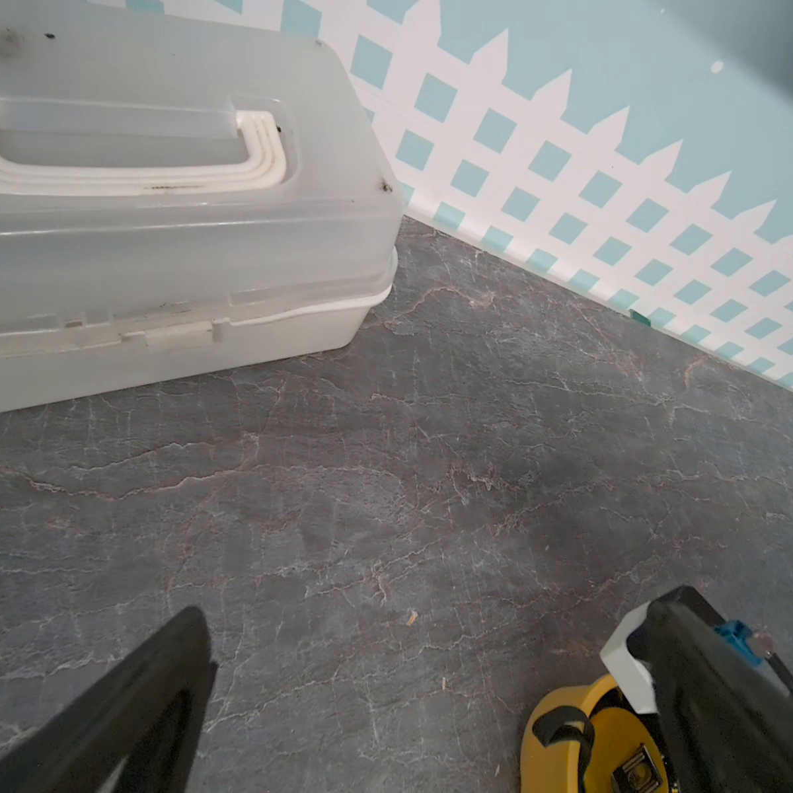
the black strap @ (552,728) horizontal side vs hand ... right
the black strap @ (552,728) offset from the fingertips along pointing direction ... 6.9 cm
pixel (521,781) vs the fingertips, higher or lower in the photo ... lower
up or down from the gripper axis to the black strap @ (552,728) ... down
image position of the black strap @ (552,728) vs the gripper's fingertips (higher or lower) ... lower
